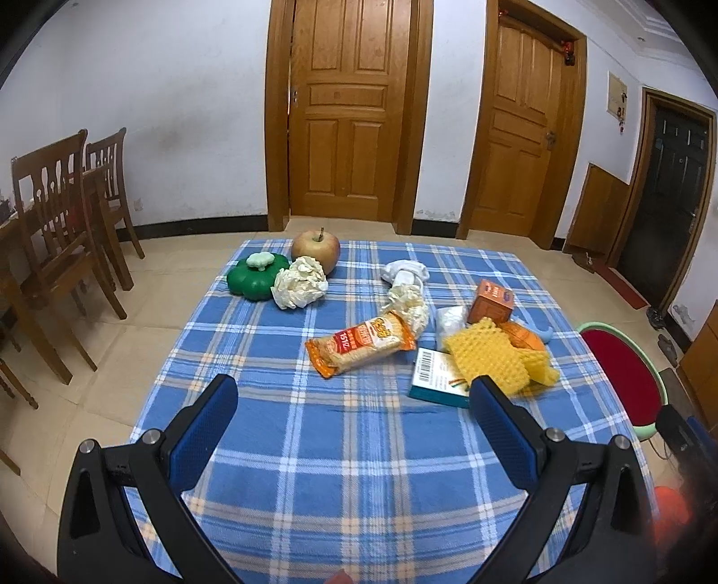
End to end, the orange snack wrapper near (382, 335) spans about 0.102 meters.
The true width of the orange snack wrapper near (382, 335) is 0.037 meters.
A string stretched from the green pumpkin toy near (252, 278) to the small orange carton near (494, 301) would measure 0.301 meters.
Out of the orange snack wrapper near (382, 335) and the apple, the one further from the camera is the apple.
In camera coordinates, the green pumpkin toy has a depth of 0.339 meters.
